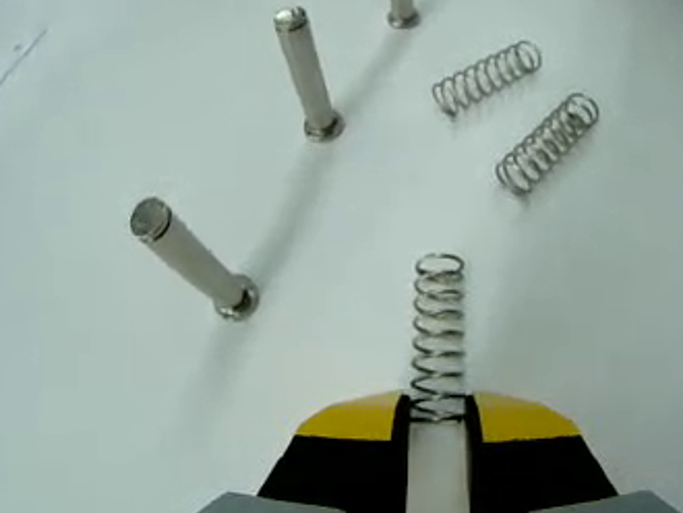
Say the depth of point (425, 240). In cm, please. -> 14.9
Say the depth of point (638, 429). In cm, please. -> 10.5
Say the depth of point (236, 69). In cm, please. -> 21.1
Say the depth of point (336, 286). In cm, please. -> 14.9
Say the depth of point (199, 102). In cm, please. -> 20.6
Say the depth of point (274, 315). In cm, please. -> 14.9
